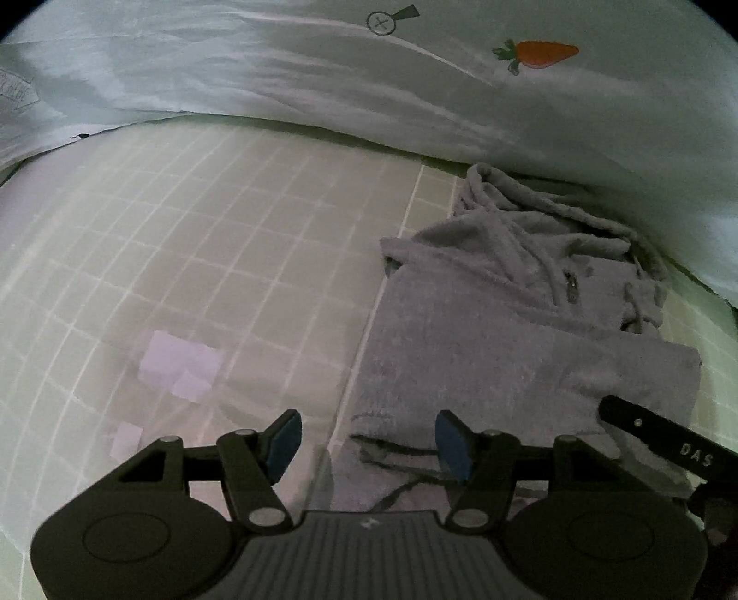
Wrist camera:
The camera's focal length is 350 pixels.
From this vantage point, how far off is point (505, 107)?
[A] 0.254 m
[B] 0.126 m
[A]
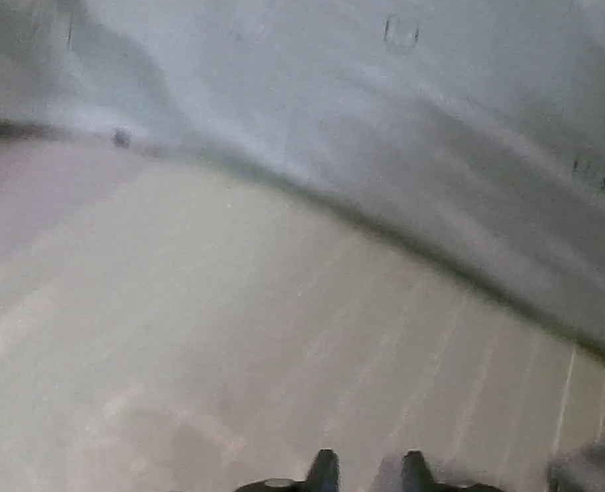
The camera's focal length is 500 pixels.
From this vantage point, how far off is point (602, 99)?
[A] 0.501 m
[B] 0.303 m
[B]
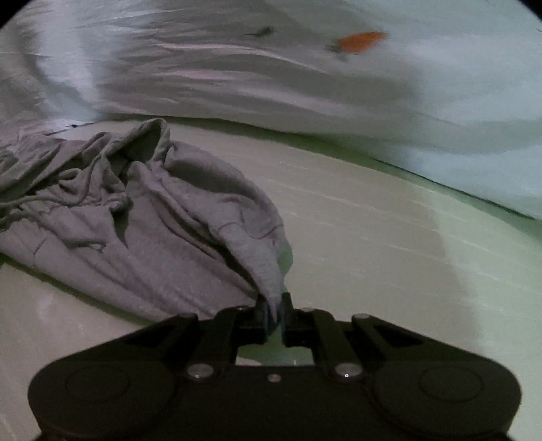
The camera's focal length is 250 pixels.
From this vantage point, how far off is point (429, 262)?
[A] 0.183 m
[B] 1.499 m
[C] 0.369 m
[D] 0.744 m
[A]
